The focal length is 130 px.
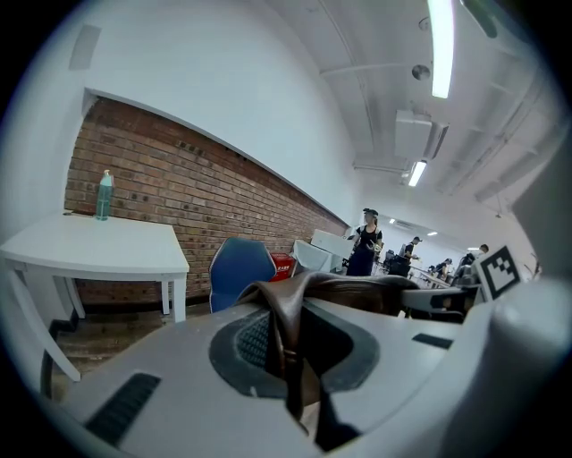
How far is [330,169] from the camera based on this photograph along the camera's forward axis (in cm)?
205.7

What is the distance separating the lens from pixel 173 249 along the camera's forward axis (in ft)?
1.691

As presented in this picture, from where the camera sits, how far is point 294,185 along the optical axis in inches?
59.91

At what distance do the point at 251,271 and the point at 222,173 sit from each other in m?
0.795

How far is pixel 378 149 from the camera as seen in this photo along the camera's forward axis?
98.58 inches

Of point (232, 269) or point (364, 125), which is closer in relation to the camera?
point (232, 269)

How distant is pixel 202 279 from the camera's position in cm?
108.3

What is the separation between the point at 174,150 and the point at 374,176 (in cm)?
462.4

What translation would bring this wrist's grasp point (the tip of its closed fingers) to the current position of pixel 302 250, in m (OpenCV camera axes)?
(0.225, 0.250, 1.885)

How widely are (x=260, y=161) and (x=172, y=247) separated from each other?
2.998 feet

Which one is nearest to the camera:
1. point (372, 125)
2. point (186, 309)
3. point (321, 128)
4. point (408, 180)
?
point (186, 309)

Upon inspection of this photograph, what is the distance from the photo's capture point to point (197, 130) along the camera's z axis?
661 millimetres

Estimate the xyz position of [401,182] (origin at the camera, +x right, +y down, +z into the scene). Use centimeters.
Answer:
(293.6, -120.2, 273.7)

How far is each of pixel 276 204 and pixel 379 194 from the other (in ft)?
12.003

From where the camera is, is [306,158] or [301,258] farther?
[301,258]

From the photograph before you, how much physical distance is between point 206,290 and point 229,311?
1410mm

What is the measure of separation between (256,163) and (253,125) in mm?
314

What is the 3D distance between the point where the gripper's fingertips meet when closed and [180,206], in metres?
1.067

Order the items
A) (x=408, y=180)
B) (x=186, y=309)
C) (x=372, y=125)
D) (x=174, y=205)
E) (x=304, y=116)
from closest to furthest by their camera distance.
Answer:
(x=174, y=205)
(x=186, y=309)
(x=304, y=116)
(x=372, y=125)
(x=408, y=180)

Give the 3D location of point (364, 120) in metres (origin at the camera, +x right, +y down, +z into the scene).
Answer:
(1.339, -1.903, 1.766)

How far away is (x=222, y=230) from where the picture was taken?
1136 millimetres

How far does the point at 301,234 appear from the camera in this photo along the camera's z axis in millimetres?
2194

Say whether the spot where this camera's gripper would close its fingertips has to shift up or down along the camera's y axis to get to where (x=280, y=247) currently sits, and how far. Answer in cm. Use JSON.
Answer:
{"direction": "down", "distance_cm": 19.0}

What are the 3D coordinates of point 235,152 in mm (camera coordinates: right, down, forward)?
(-431, -649, 1000)

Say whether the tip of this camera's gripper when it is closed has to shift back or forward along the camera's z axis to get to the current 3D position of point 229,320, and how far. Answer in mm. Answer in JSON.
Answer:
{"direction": "back", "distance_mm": 46}

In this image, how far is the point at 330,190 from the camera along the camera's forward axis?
225.6cm
